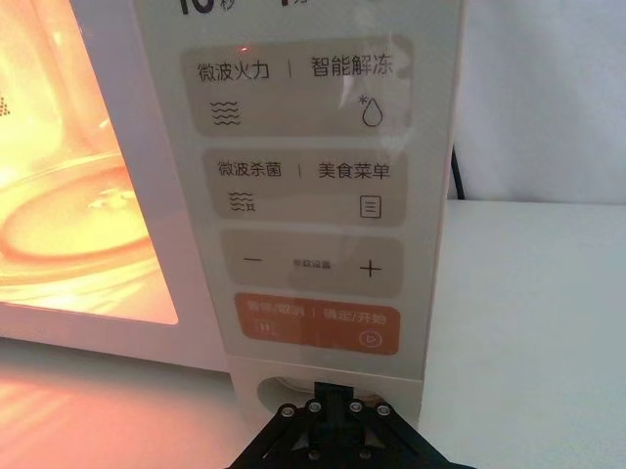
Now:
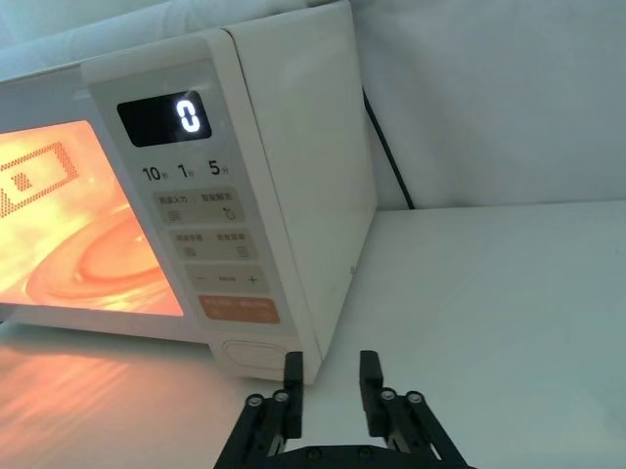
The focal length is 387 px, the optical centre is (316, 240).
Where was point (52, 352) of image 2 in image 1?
out of view
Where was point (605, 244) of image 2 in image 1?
out of view
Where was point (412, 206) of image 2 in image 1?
[462, 196]
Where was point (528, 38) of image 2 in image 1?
out of view
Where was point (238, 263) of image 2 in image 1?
[349, 231]
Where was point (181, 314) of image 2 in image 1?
[174, 321]
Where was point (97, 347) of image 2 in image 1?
[19, 362]
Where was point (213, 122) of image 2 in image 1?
out of view
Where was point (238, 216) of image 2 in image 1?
[391, 118]
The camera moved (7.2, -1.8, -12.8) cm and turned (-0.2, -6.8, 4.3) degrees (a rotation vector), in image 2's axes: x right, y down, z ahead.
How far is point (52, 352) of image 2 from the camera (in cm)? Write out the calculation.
In image 1: out of view, so can't triangulate
Estimated depth ≈ 41.5 cm
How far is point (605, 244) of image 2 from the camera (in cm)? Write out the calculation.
In image 1: out of view, so can't triangulate
Estimated depth ≈ 38.1 cm
